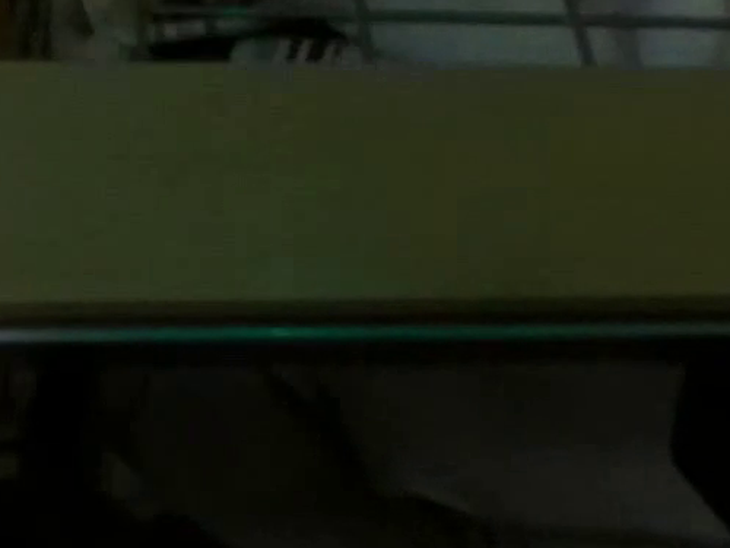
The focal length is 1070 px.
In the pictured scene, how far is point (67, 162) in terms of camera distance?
0.443 feet

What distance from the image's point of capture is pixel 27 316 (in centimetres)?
12.5

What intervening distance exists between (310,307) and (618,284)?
3.9cm

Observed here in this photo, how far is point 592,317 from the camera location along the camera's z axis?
142mm

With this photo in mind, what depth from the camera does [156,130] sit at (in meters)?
0.140

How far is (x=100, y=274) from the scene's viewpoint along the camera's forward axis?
128 millimetres

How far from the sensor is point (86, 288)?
126 millimetres

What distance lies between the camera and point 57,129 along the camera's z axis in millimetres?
137

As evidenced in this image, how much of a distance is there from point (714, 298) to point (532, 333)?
0.023 m

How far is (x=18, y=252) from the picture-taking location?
127mm

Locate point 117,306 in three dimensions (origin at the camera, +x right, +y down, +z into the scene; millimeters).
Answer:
(-30, 4, 126)

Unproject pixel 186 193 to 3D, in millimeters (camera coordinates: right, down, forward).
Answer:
(-23, -10, 136)

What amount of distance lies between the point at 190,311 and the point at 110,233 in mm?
15

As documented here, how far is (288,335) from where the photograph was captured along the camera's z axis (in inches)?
5.16

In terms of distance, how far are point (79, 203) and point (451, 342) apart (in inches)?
1.96

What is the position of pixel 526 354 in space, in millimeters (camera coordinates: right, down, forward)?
(20, 10, 141)
